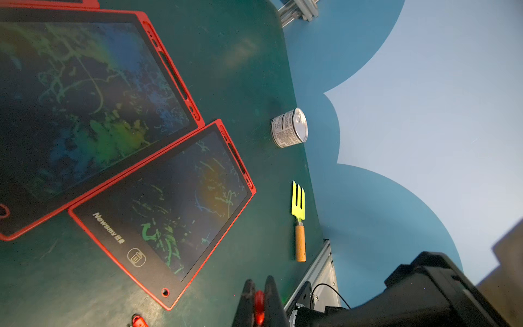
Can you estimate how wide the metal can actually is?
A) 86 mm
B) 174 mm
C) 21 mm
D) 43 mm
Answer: A
